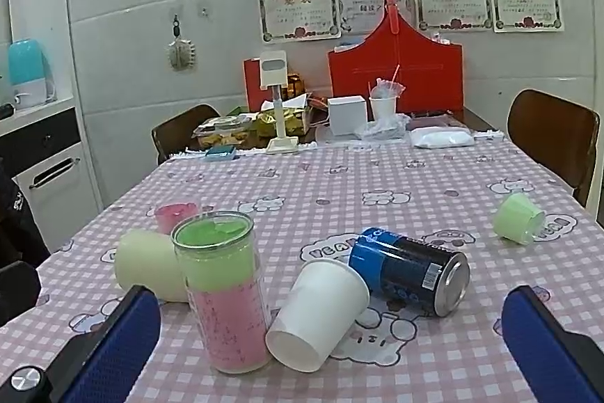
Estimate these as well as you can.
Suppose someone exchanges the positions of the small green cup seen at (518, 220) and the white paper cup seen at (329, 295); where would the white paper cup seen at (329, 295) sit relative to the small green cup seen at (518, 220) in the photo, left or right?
right
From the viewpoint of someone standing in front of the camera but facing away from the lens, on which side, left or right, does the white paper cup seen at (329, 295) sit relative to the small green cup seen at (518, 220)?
left
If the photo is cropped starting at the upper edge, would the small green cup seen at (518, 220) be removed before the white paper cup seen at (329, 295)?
yes
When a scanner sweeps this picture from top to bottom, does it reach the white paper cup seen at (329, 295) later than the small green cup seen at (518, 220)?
yes
